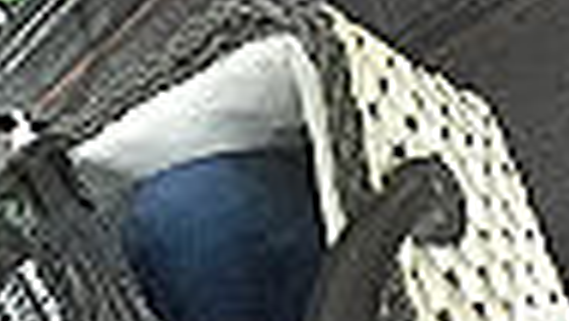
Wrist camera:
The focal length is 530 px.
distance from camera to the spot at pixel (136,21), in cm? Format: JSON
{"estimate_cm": 79.4}
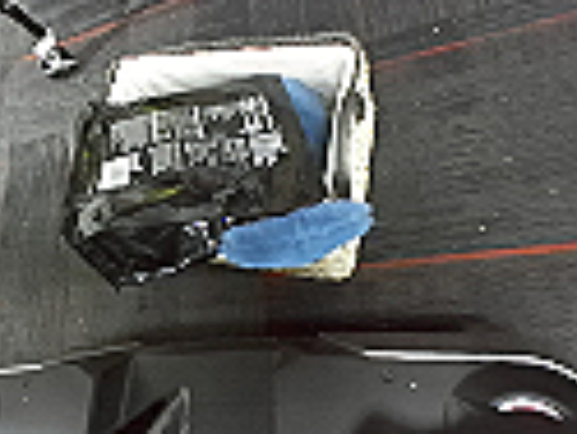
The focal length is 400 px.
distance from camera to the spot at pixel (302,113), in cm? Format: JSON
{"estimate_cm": 55.1}
